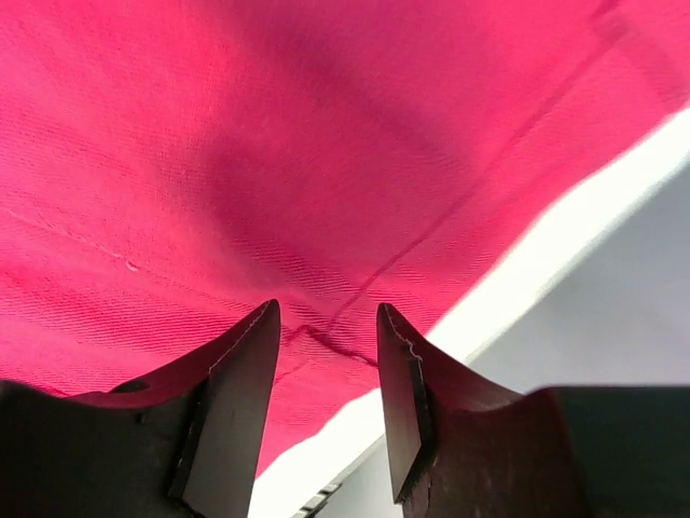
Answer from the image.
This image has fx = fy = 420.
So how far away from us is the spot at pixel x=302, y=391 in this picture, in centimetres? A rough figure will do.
about 22 centimetres
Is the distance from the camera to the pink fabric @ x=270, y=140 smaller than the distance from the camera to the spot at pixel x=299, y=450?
yes
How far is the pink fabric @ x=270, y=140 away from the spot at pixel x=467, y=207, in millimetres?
about 76 millimetres
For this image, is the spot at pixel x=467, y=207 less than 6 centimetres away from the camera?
no
